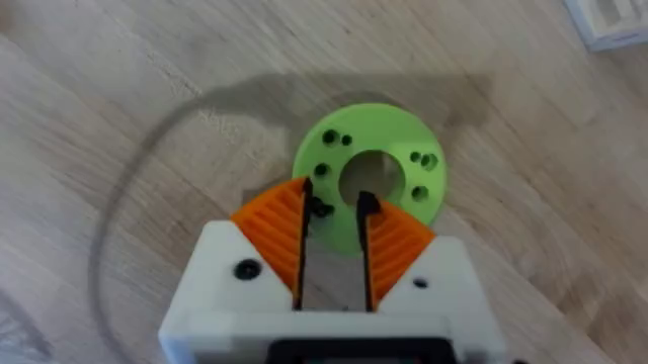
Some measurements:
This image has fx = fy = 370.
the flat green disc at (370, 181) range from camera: 22.4 centimeters
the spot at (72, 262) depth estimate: 21.4 centimeters
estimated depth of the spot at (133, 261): 21.8 centimeters
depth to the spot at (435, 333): 10.5 centimeters
